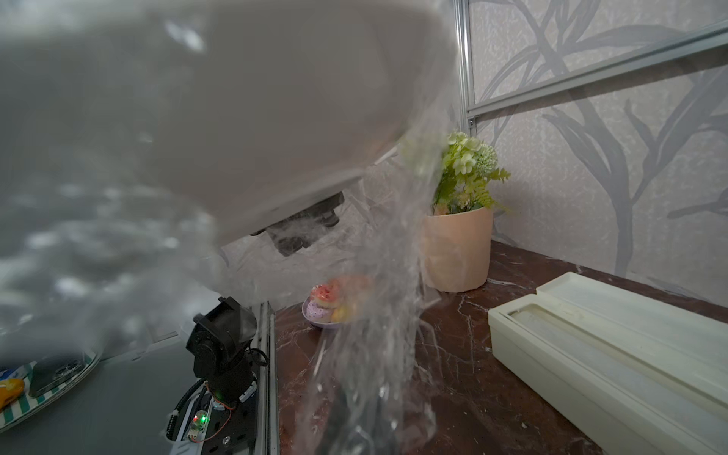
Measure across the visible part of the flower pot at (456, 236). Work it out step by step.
True span ≈ 17.7 cm
Opposite edges: (454, 292), (457, 213)
Apparent span = √((457 - 454)² + (292 - 213)²) = 79 px
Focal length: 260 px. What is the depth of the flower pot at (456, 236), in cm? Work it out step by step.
Depth = focal length · true span / apparent span = 260 · 17.7 / 79 = 58.3 cm
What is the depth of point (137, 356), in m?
0.606
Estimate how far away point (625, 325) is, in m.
0.314
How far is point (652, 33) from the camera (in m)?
0.428
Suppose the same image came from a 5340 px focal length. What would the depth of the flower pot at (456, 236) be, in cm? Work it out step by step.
Depth = focal length · true span / apparent span = 5340 · 17.7 / 79 = 1196.4 cm
